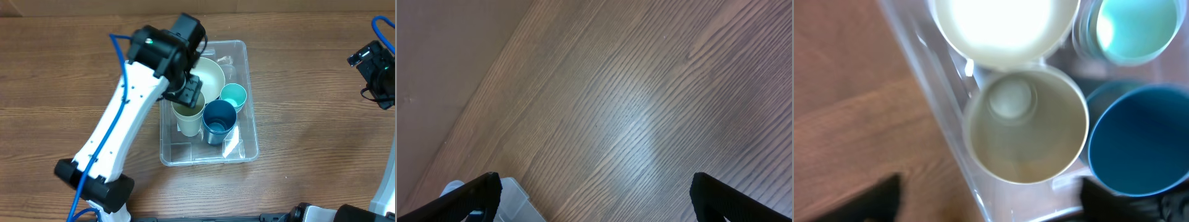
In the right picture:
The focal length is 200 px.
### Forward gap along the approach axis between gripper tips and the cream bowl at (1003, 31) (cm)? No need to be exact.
24 cm.

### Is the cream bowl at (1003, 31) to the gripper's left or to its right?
Right.

